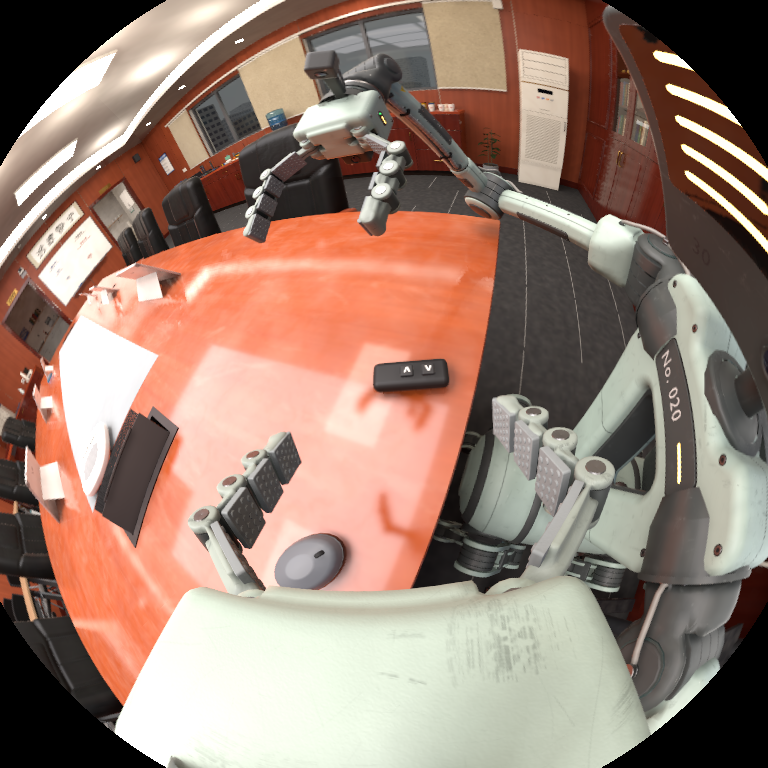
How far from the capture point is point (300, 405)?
0.351 m

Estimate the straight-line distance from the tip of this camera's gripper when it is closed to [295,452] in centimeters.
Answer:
5.9

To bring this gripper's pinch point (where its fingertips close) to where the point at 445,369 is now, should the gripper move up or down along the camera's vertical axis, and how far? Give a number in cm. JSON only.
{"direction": "up", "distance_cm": 4.6}

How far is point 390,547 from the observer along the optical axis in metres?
0.246

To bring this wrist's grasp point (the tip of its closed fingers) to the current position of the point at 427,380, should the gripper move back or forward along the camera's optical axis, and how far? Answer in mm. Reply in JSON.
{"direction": "forward", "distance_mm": 166}

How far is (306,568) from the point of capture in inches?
8.52

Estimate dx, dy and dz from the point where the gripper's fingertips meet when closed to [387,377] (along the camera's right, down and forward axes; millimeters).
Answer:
(0, -36, 177)

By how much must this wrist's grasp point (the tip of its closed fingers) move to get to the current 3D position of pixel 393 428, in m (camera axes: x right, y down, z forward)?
(0.007, 0.025, 0.165)

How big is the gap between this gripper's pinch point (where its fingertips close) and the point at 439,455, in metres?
0.160

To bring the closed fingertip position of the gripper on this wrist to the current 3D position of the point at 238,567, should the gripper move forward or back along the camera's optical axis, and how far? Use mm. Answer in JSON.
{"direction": "back", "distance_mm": 91}

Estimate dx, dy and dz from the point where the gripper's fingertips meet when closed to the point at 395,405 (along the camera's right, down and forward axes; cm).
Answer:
(1.0, -0.2, 17.9)

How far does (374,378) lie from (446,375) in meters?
0.088

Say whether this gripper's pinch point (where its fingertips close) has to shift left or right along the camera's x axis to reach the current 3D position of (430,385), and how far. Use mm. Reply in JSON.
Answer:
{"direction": "right", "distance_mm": 52}

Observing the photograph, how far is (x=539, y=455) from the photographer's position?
87 mm

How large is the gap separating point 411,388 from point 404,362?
35mm

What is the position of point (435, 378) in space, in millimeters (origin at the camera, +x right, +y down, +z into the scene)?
(61, -7, 312)

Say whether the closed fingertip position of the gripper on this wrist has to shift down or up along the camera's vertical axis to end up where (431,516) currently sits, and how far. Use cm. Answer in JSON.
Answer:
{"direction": "down", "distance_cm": 11.3}

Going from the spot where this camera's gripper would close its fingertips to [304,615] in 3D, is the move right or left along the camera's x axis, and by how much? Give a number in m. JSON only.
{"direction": "left", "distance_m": 0.018}

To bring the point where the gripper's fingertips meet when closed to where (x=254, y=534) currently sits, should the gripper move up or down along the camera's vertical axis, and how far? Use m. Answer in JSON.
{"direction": "down", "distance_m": 0.037}

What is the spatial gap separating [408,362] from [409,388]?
3.3cm
